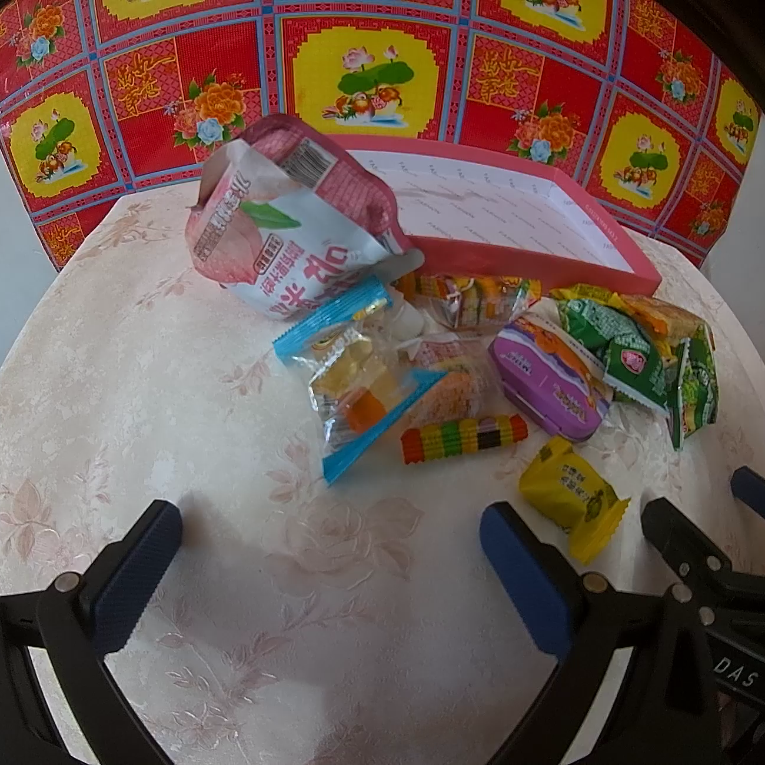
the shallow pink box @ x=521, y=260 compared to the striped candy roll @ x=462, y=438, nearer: striped candy roll
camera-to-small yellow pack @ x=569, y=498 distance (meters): 0.10
